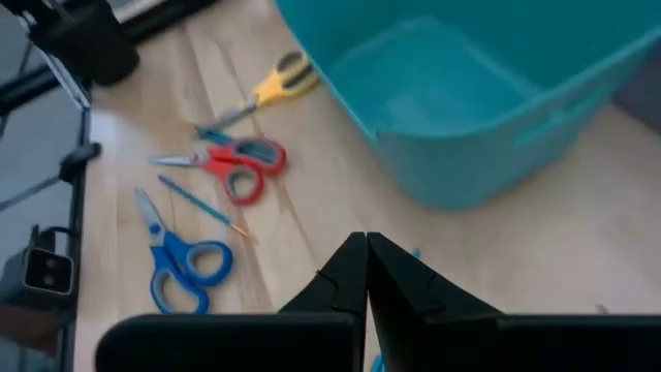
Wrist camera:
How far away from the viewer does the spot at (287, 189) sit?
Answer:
0.326 m
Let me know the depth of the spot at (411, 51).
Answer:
0.375 m
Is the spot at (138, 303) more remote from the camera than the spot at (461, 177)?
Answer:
yes
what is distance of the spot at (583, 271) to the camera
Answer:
0.219 m
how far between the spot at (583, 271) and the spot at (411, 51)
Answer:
0.272 m
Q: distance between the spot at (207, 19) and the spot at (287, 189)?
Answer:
0.411 m
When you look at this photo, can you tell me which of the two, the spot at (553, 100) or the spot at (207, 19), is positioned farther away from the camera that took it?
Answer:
the spot at (207, 19)
